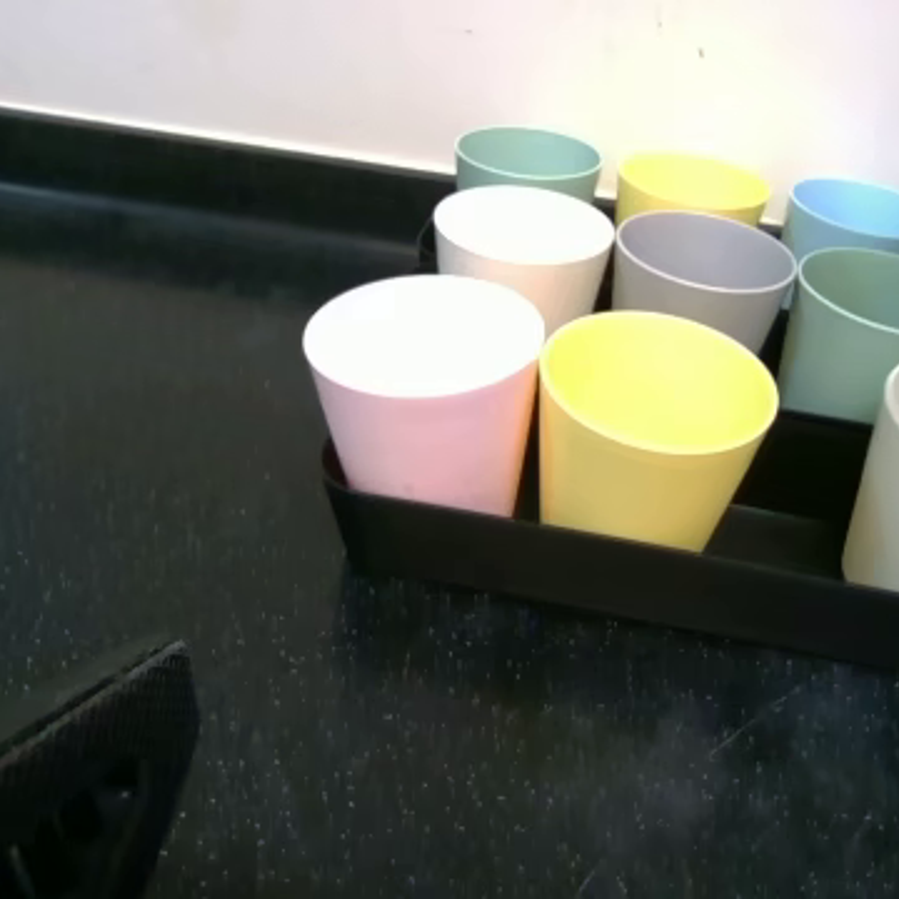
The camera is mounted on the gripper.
**If the image were rotated by two quarter turns, would the teal cup @ [890, 300] sit on the right or left?**
left

**If the yellow cup @ [658, 390] is tapped gently on its left side as the camera sees it, so it shifts a bit, are the pink cup @ [423, 345] and the yellow cup @ [658, 390] further apart or closer together afterwards?**
further apart

**To move the view from the yellow cup @ [658, 390] over to the pink cup @ [423, 345], should the frame pan left or right?**
left

